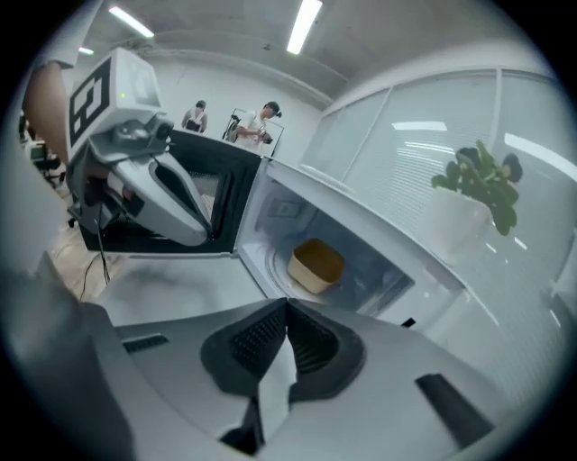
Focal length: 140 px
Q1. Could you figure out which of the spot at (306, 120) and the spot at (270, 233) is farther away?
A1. the spot at (306, 120)

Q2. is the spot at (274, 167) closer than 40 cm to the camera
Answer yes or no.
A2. yes

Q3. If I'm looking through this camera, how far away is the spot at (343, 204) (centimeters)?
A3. approx. 15.1 cm

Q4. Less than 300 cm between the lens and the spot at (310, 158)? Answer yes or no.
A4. yes

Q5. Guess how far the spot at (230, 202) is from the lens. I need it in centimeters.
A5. approx. 25.4 cm

